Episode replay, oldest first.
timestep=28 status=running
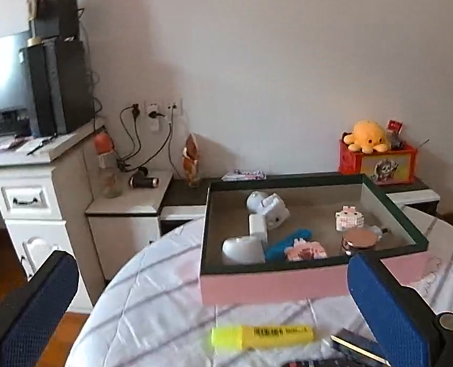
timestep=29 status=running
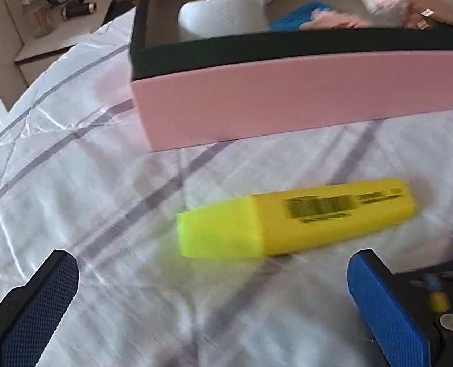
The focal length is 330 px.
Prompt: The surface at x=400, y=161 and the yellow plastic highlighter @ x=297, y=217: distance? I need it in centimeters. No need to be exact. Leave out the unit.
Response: 7

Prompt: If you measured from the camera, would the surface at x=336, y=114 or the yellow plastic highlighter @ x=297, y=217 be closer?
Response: yellow plastic highlighter @ x=297, y=217

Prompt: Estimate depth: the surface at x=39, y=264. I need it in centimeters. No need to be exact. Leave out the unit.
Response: 12

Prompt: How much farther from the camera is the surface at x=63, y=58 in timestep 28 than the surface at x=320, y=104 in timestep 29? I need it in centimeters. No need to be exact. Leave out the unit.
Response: 90

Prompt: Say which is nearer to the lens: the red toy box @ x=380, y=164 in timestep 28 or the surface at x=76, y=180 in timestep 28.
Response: surface at x=76, y=180 in timestep 28

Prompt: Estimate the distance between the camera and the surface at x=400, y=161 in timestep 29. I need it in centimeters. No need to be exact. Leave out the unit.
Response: 15

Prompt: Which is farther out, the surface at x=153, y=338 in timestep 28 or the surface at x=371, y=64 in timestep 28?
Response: surface at x=371, y=64 in timestep 28

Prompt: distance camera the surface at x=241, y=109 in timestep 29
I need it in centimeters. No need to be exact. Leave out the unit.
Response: 15

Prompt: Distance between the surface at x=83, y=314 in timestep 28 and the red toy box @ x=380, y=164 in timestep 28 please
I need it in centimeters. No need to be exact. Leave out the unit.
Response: 141

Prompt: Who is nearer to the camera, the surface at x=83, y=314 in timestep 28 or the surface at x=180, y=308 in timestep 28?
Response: surface at x=180, y=308 in timestep 28

